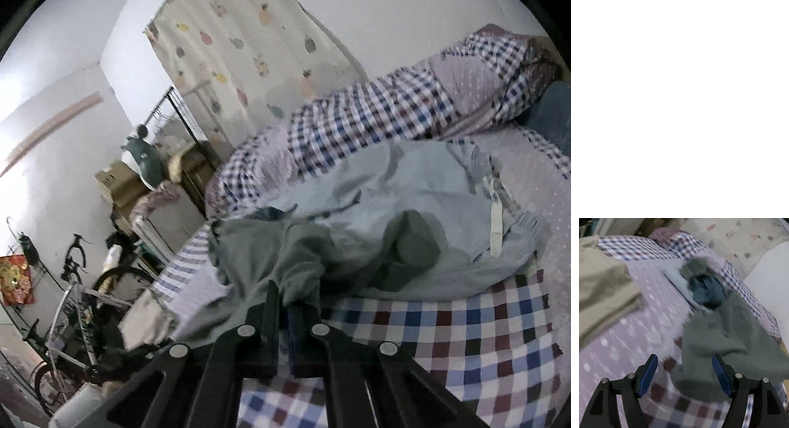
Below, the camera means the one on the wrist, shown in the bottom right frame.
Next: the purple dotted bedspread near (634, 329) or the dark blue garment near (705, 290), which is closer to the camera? The purple dotted bedspread, by the look of it.
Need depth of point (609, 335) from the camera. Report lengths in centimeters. Close to 10.1 cm.
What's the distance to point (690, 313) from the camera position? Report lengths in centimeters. Roughly 26.3 cm.
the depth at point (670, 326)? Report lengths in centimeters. Close to 17.9 cm.
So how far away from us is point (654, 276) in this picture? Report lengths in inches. I'd estimate 10.3 in.
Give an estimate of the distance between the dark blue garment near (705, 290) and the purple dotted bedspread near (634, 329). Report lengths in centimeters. Roughly 25.8 cm.
